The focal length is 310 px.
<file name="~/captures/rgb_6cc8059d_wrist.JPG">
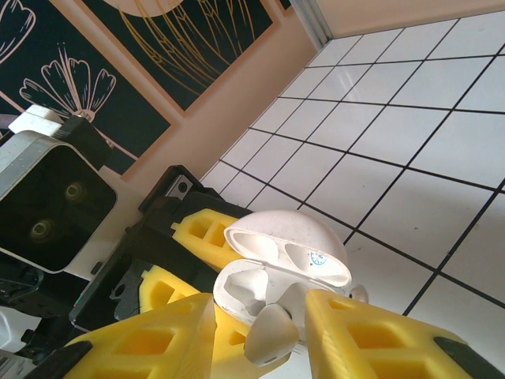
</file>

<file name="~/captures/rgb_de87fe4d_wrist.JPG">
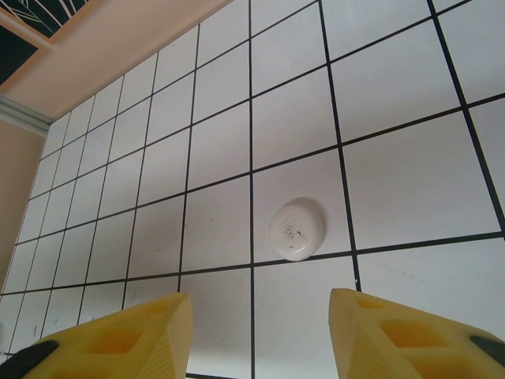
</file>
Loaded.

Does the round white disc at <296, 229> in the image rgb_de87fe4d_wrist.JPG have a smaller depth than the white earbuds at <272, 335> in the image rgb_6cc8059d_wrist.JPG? No
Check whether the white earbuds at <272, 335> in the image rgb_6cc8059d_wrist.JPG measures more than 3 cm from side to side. No
